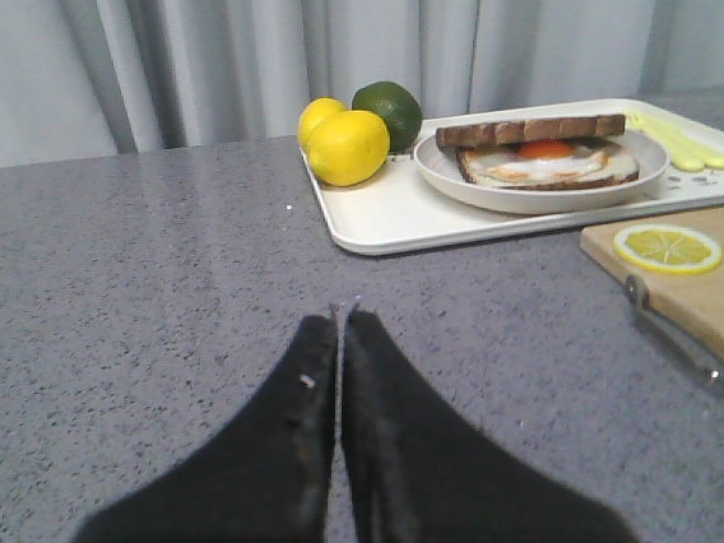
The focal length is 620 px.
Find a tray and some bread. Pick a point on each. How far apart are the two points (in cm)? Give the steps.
Tray: at (390, 214), depth ≈ 49.8 cm
Bread: at (509, 131), depth ≈ 48.8 cm
Difference in the image plane ≈ 11.2 cm
Depth difference = 49.8 - 48.8 = 1.0 cm
Straight-line distance = sqrt(difference in the image plane^2 + depth difference^2) = sqrt(11.2^2 + 1.0^2) = 11.2 cm
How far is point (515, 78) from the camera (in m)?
0.774
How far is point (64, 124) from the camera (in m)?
0.670
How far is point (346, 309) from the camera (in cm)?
38.0
